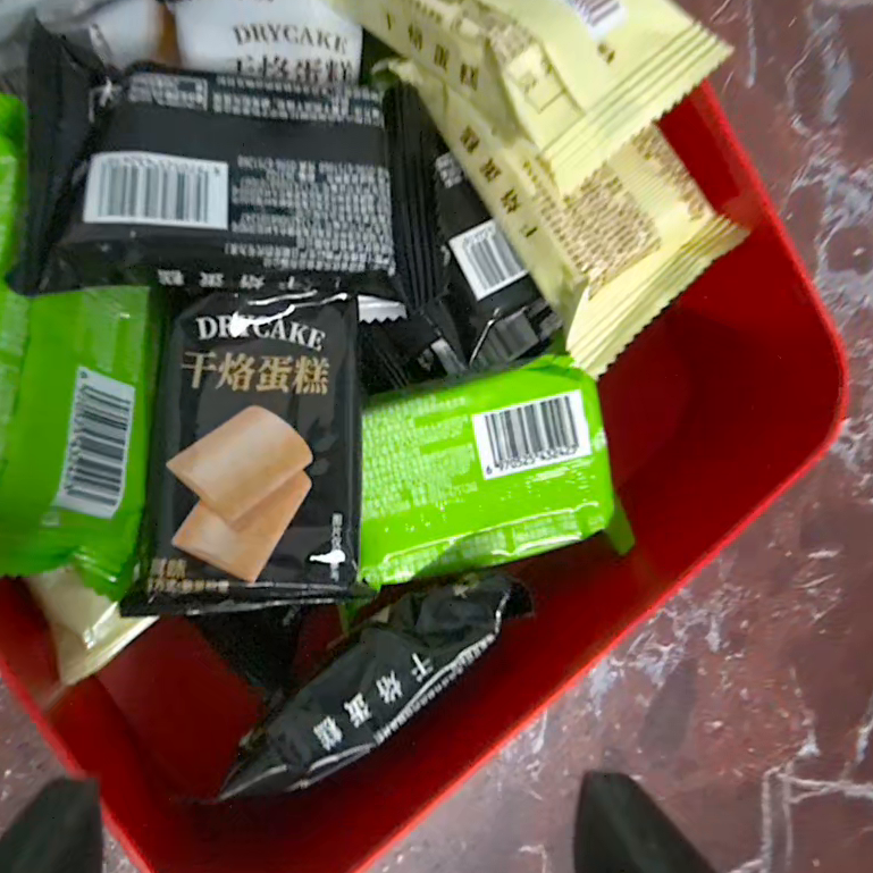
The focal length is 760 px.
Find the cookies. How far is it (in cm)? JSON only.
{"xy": [257, 453], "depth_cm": 15.8}
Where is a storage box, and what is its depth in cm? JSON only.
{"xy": [771, 453], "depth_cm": 18.5}
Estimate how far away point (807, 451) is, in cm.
17.7
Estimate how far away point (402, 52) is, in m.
0.172
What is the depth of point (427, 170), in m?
0.170
